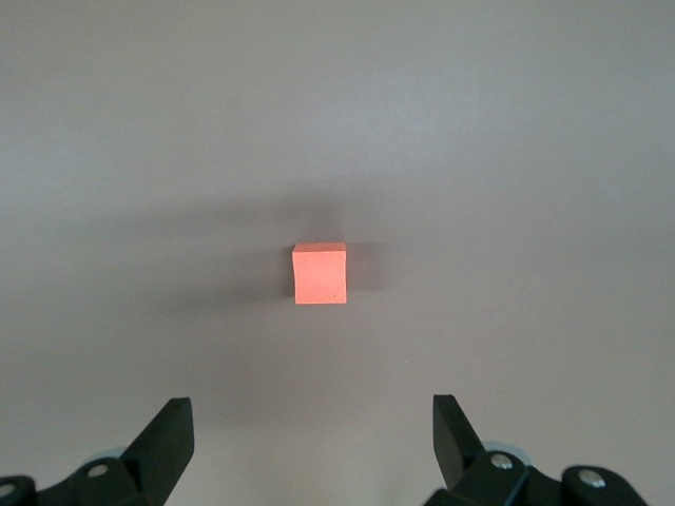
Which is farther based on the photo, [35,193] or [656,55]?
[35,193]

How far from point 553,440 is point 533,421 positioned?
4.6cm

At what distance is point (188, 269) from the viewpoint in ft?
1.753

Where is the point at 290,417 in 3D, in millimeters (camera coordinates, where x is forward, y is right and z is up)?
(583, -71, -234)

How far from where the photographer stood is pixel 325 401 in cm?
57.7

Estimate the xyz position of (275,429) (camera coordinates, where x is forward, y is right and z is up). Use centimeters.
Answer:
(58.8, -9.3, -25.3)

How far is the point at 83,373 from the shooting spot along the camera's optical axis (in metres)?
0.567

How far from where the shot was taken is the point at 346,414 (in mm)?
582

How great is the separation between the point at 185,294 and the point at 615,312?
1.897ft

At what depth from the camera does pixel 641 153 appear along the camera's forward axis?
499 mm

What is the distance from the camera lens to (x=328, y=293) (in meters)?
0.475

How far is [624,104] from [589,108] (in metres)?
0.043

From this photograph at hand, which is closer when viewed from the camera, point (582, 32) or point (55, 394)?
point (582, 32)

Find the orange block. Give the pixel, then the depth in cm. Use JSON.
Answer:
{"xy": [320, 273], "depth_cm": 47.0}

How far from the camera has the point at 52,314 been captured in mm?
548

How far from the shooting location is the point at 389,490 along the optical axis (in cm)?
61.2

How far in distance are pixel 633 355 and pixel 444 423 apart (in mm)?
574

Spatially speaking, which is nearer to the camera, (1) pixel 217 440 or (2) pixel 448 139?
(2) pixel 448 139
